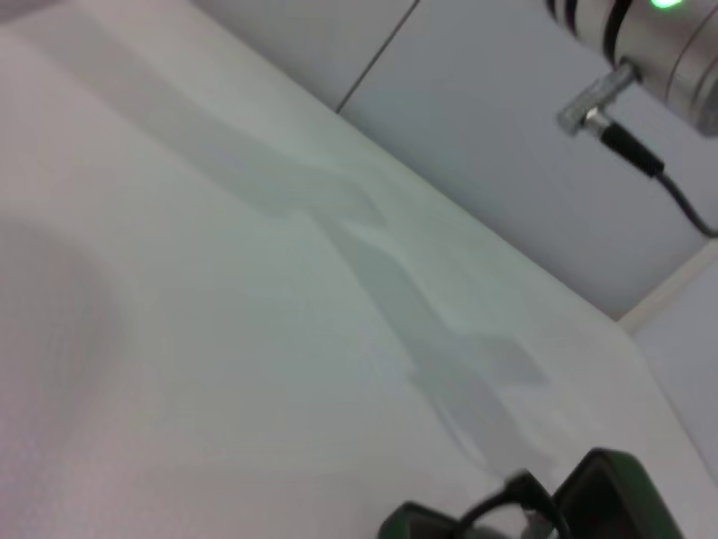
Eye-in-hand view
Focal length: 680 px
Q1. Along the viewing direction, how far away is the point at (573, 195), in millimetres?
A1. 648

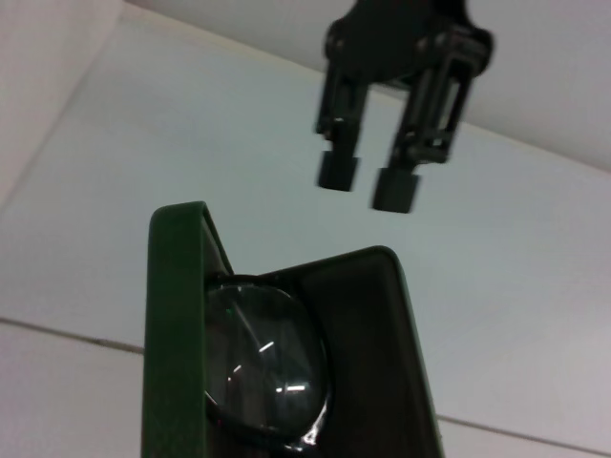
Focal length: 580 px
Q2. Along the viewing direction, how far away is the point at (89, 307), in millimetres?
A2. 429

